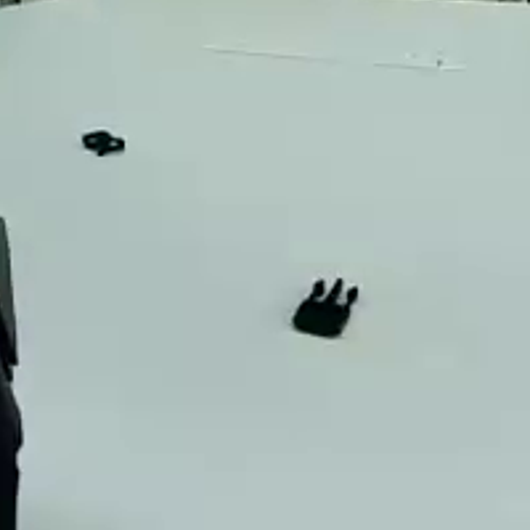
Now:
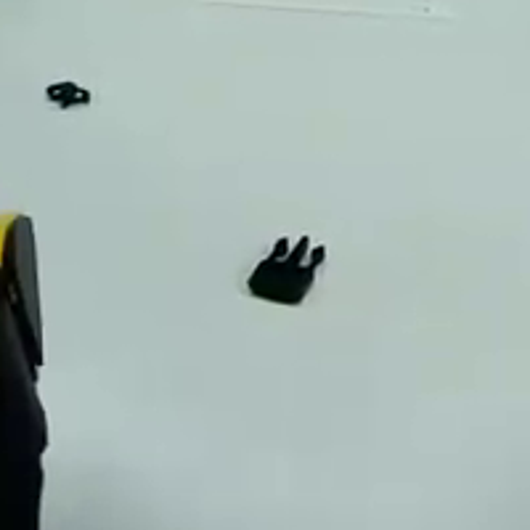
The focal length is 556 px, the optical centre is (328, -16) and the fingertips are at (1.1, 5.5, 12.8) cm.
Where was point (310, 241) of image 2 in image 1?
[344, 283]
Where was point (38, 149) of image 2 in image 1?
[72, 193]
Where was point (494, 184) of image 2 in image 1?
[511, 227]
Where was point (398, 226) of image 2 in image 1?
[423, 267]
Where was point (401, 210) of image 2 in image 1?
[425, 253]
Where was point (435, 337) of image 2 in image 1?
[461, 365]
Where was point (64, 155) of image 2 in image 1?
[99, 199]
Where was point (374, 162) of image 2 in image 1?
[398, 209]
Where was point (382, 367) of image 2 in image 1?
[414, 391]
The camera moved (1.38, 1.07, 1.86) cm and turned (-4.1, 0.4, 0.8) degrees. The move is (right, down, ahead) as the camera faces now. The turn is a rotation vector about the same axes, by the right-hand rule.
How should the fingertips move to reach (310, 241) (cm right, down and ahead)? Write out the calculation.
Match in image 1: (344, 283)
Lens distortion: too large to triangulate
Depth ≈ 20.5 cm
Right of the camera ≈ -0.7 cm
Down from the camera ≈ 10.3 cm
Offset = (right, down, depth) - fingertips = (-0.7, 10.3, 20.5) - (1.1, 5.5, 12.8) = (-1.8, 4.8, 7.7) cm
Is that point where the fingertips would close? no
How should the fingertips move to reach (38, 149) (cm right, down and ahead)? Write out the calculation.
Match in image 1: (72, 193)
Lens distortion: too large to triangulate
Depth ≈ 26.1 cm
Right of the camera ≈ -15.7 cm
Down from the camera ≈ 8.9 cm
Offset = (right, down, depth) - fingertips = (-15.7, 8.9, 26.1) - (1.1, 5.5, 12.8) = (-16.8, 3.4, 13.3) cm
Is that point where the fingertips would close? no
